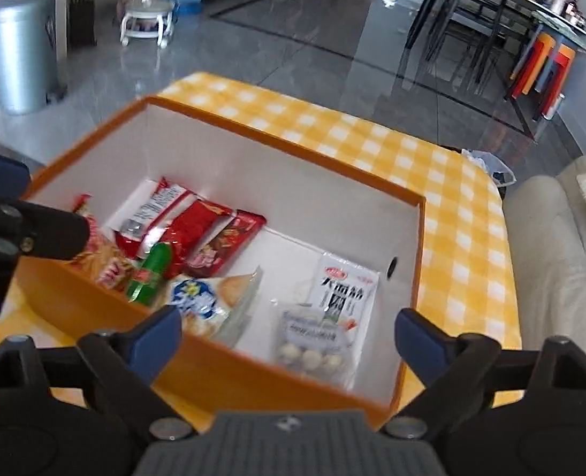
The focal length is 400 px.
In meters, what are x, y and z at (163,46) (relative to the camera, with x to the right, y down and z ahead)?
(-0.599, -0.877, 1.633)

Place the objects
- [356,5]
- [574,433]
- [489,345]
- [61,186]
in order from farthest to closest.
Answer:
[356,5], [61,186], [489,345], [574,433]

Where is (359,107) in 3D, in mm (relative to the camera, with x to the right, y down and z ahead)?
(283, -553, 1626)

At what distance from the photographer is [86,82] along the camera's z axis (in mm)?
1288

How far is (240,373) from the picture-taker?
0.696 ft

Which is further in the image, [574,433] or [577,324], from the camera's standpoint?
[577,324]

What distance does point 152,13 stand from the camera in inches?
60.17

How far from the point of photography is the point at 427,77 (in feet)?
7.050

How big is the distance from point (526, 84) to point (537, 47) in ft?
0.837

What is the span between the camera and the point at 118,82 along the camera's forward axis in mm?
1338

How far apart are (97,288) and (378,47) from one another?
2.525 m

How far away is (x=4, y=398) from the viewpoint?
5.5 cm

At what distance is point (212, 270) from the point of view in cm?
33.5

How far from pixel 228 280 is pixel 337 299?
0.117 metres

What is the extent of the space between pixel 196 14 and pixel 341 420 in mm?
2475

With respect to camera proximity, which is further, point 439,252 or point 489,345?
point 439,252

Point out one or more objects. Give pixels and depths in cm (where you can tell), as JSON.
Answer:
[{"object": "green tube", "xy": [147, 272], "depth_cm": 31.5}, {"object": "box", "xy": [295, 370]}]

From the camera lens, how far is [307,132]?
57.7 cm
